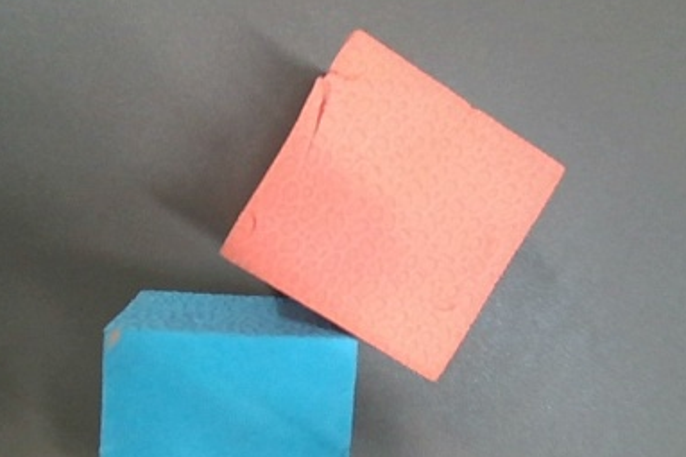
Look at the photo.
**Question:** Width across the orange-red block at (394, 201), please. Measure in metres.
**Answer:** 0.059 metres

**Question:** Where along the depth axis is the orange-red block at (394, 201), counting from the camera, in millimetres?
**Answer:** 158 millimetres

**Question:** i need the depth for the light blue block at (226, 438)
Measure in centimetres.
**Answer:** 16.2 centimetres

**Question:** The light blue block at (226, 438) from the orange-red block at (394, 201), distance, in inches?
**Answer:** 2.6 inches

